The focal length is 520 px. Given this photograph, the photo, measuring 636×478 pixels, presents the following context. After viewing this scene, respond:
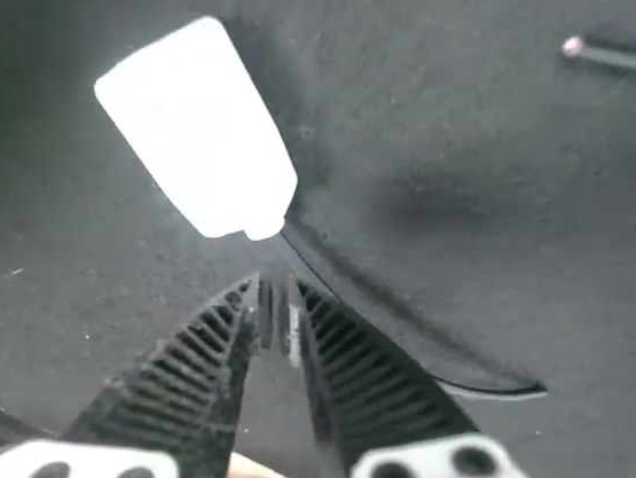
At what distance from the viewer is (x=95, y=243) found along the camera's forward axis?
0.172m

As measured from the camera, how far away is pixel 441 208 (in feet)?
0.498

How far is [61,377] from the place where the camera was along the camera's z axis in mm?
217

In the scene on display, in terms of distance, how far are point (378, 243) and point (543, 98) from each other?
6.1 cm

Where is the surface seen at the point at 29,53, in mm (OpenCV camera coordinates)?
(-76, -49, 134)

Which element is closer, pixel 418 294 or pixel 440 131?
pixel 440 131

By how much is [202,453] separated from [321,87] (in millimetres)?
91

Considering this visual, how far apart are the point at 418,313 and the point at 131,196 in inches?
3.98

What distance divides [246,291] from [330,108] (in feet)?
0.173

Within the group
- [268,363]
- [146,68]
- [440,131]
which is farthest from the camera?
[268,363]

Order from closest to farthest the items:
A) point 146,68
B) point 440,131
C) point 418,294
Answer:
point 146,68 < point 440,131 < point 418,294

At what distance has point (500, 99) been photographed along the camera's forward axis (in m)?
0.131

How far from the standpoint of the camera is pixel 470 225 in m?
0.154

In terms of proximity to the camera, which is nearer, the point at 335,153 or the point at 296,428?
the point at 335,153

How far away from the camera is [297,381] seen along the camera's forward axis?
205 millimetres

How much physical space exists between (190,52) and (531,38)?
0.258 feet

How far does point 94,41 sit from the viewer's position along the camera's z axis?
131 millimetres

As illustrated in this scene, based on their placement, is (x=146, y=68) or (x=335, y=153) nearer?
(x=146, y=68)

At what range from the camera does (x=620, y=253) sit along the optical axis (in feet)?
0.513

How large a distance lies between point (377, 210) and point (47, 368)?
0.155m

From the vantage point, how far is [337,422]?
3.50 inches

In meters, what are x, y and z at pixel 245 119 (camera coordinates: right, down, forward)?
(-0.017, -0.028, 0.121)

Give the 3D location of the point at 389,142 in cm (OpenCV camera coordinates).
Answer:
(1.9, -2.6, 14.1)
